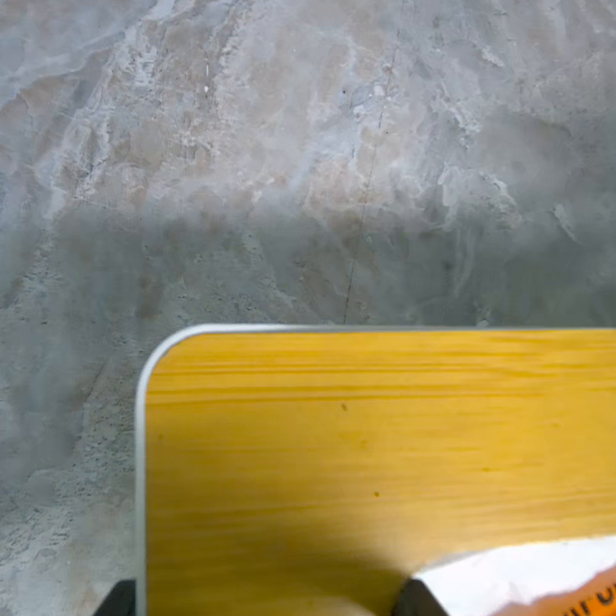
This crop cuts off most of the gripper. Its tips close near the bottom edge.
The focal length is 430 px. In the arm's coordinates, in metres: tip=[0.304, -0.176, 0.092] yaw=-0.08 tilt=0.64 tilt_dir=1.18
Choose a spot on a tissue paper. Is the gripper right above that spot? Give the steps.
Tissue paper: pixel (526, 565)
Spot straight below the gripper: (269, 601)
Error right in the image ≈ 0.060 m
Error up in the image ≈ 0.006 m
Image right, in the arm's axes = (cos(yaw), sin(yaw)) = (cos(-0.08), sin(-0.08)) = (0.997, -0.080)
Image up, in the arm's axes = (-sin(yaw), cos(yaw)) = (0.080, 0.997)
Move = error right · image right + error up · image up = 0.060 · (0.997, -0.080) + 0.006 · (0.080, 0.997) = (0.060, 0.001) m
Target = tip + move = (0.304, -0.176) + (0.060, 0.001) = (0.364, -0.175) m
Length of the move = √(0.060² + 0.001²) = 0.060 m
Lined up (within 0.02 m)? 0.060 ≥ 0.02, so no
